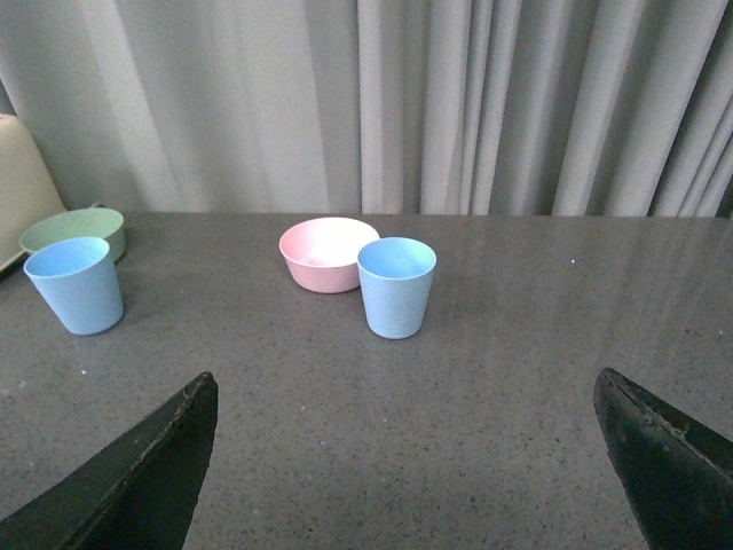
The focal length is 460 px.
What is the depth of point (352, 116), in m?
0.64
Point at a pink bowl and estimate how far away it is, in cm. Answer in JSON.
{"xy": [322, 246], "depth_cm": 60.3}
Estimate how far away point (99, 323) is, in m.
0.47
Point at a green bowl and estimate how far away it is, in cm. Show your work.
Position in the image: (87, 222)
Edges: (30, 227), (123, 235)
Size in the image = √((123 - 30)² + (235 - 227)²) = 93 px
Actual size ≈ 12.0 cm
Depth = focal length · actual size / size in the image = 460 · 12.0 / 93 = 59.4 cm
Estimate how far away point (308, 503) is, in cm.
32.3
